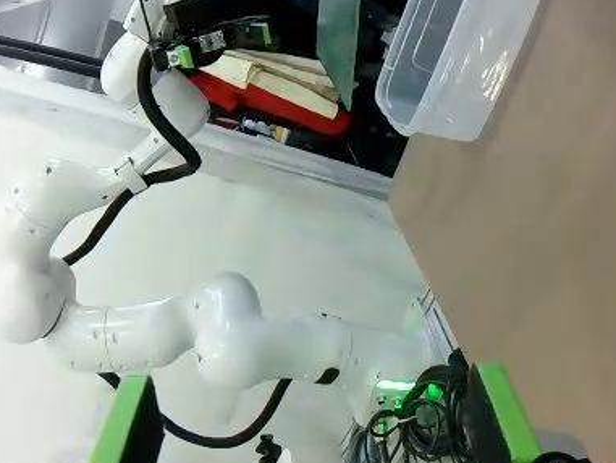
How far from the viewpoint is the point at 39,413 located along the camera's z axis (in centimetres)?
241.1

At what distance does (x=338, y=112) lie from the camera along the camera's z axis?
207.8 cm

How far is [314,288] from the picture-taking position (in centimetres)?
217.5

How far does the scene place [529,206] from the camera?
0.588 m

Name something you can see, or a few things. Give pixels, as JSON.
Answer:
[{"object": "PCB", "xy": [343, 4]}]

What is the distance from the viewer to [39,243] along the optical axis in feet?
2.722

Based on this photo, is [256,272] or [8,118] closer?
[8,118]

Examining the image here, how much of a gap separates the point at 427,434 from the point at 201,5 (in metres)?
0.697

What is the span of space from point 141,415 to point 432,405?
2.630ft

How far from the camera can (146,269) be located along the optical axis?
2.076 m

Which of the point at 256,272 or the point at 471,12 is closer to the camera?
the point at 471,12

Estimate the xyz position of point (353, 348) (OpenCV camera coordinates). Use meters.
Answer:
(0.074, 0.191, 0.938)

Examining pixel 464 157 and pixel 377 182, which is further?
pixel 377 182

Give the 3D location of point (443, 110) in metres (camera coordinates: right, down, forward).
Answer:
(0.165, -0.145, 0.683)

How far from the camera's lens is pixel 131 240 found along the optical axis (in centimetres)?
201.7

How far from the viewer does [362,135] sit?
2277mm

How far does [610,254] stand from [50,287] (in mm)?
775
